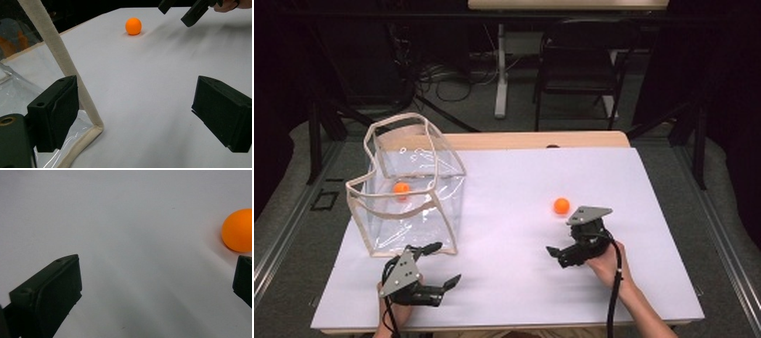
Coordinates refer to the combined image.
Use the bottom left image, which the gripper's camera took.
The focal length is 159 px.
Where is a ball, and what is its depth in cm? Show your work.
Position in the image: (247, 229)
Opposite edges: (246, 208), (246, 252)
Span in pixels = 252 - 208 = 44 px
Actual span ~ 3.9 cm
Depth = focal length * actual span / span in pixels = 159 * 3.9 / 44 = 14.1 cm
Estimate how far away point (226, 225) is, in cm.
14.8
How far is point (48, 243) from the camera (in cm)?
15.8
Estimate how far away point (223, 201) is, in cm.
19.4
